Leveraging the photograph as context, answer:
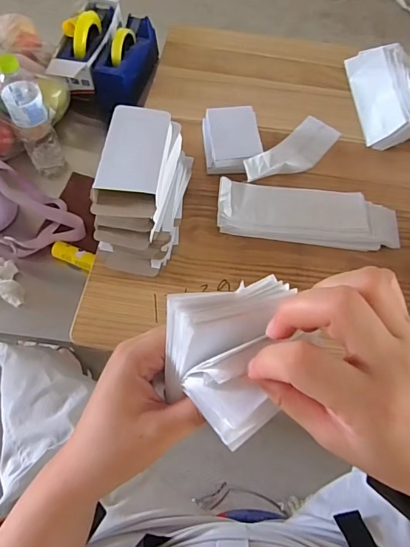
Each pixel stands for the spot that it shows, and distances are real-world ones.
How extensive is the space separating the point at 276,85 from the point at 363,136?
21.3 centimetres

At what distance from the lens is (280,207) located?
0.717 metres

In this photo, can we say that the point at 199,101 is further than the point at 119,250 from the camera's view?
Yes

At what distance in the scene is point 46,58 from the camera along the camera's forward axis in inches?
34.50

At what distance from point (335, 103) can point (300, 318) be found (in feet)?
2.612

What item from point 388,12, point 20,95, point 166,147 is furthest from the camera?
point 388,12

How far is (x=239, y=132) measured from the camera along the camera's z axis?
2.446ft

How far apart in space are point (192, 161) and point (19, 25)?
45.0 cm

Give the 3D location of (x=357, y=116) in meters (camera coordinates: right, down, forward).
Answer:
(0.309, -0.317, 0.856)

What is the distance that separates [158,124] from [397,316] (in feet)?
1.644

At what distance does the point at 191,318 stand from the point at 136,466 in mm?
103

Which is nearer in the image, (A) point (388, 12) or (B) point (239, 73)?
(B) point (239, 73)

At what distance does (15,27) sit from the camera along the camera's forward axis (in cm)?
83.2

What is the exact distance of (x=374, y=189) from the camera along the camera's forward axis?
0.758 m

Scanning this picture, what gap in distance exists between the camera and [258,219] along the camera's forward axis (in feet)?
2.334

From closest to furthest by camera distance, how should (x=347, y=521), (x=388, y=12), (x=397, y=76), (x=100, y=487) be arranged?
(x=100, y=487) → (x=347, y=521) → (x=397, y=76) → (x=388, y=12)

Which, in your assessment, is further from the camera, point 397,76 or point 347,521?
point 397,76

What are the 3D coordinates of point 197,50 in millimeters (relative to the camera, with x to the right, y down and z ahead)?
(-15, -482, 916)

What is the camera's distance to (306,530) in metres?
0.485

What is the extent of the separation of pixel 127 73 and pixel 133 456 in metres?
0.806

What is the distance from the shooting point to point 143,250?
0.634 meters

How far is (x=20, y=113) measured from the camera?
712mm

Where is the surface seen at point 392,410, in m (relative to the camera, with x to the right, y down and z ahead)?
(0.085, 0.062, 0.191)
